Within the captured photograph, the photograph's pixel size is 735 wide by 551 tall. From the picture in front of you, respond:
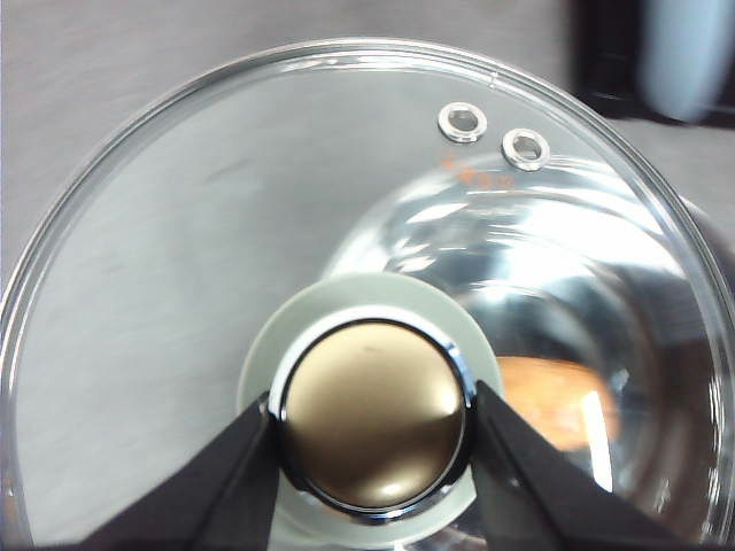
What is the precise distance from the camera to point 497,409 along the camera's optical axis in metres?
0.110

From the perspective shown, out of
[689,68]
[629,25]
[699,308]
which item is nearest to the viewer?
[699,308]

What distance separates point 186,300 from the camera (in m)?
0.397

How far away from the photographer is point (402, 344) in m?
0.116

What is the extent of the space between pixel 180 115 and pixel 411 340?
0.390 feet

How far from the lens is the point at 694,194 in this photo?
1.394 feet

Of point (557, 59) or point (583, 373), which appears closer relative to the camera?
point (583, 373)

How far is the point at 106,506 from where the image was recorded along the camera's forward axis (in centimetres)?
37.0

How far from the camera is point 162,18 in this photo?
0.442m

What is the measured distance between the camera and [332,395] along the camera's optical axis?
114mm

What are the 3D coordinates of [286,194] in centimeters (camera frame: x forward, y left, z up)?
(37.8, 6.9, 5.8)

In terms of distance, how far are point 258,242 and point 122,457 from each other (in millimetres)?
182

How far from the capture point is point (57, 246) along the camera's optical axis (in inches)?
6.69

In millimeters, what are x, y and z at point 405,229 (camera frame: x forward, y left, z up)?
(194, -9, 17)

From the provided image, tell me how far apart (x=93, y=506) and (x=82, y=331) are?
0.126 meters

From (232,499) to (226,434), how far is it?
0.72 inches

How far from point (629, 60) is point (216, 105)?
324mm

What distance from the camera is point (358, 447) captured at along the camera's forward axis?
0.111 m

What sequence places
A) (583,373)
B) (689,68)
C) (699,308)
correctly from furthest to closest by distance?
(689,68), (583,373), (699,308)

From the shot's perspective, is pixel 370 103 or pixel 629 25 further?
pixel 629 25

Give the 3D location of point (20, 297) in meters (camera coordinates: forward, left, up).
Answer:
(0.167, 0.115, -0.007)

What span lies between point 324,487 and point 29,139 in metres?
0.441

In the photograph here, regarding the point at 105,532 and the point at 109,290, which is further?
the point at 109,290
